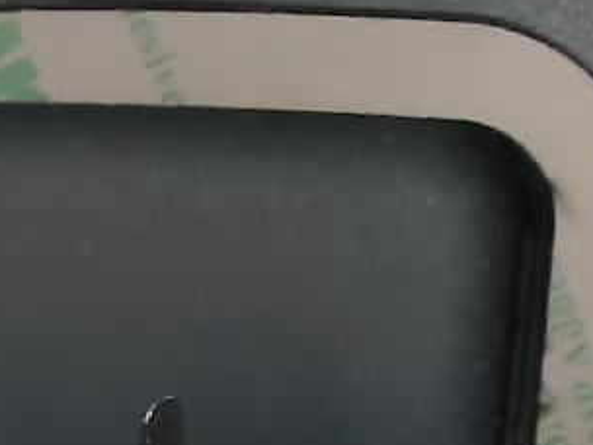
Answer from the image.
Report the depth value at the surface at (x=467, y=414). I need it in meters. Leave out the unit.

0.189

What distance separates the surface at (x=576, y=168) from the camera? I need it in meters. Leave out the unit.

0.150

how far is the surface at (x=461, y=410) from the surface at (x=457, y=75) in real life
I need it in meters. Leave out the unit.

0.059

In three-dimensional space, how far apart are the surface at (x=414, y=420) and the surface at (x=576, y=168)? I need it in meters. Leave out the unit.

0.055

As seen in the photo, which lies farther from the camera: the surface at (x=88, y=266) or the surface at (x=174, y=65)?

surface at (x=88, y=266)

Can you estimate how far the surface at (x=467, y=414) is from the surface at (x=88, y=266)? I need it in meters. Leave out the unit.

0.058

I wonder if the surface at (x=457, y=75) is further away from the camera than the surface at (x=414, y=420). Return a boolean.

False

